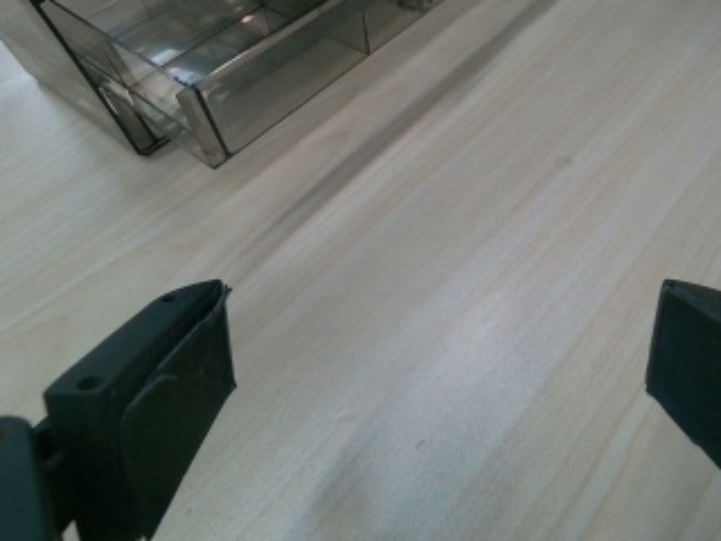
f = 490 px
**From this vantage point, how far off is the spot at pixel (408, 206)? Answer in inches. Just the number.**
7.2

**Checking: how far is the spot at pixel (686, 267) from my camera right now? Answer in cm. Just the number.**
14.9

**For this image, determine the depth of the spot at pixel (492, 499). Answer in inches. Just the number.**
4.8

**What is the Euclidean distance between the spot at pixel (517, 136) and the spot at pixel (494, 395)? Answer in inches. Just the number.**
4.4

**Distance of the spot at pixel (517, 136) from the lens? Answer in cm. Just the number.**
19.6

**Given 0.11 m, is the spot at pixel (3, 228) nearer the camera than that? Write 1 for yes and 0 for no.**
0

